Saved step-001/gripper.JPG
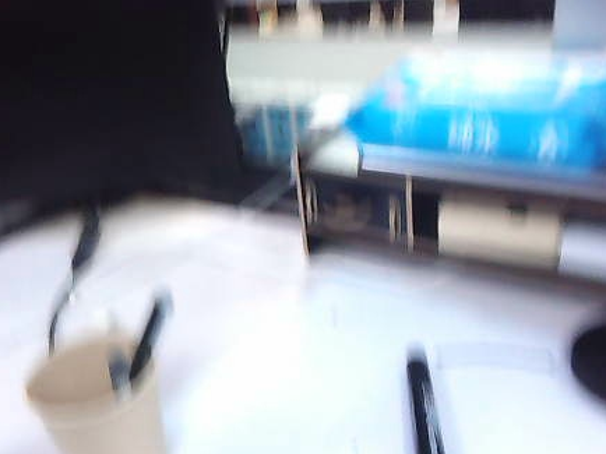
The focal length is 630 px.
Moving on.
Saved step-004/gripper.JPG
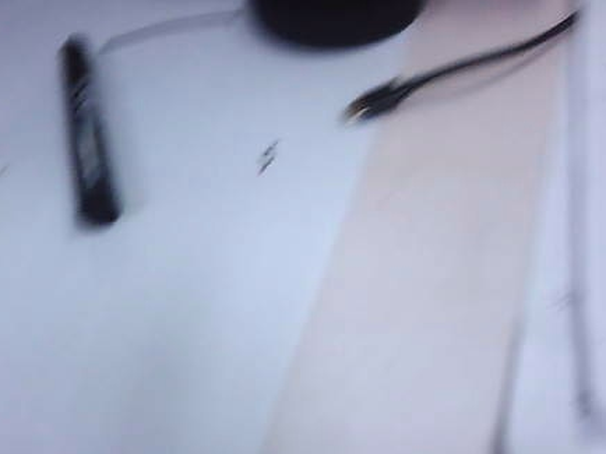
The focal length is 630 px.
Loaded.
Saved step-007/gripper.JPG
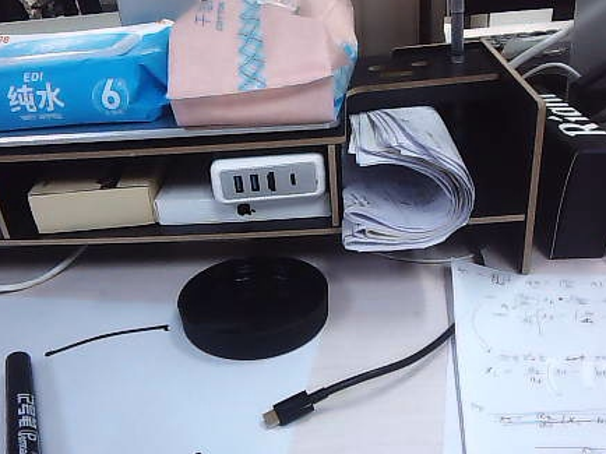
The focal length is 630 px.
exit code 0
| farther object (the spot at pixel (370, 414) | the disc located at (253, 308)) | the disc located at (253, 308) |
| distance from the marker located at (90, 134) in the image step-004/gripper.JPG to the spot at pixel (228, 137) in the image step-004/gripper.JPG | 6.3 centimetres |
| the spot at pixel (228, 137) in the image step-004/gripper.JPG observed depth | 30.1 centimetres |
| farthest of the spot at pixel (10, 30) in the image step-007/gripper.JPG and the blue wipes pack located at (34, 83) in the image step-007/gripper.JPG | the spot at pixel (10, 30) in the image step-007/gripper.JPG |
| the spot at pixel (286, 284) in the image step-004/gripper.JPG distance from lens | 23.9 centimetres |
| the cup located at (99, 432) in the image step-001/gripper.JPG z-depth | 32.4 centimetres |
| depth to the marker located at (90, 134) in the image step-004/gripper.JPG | 28.6 centimetres |
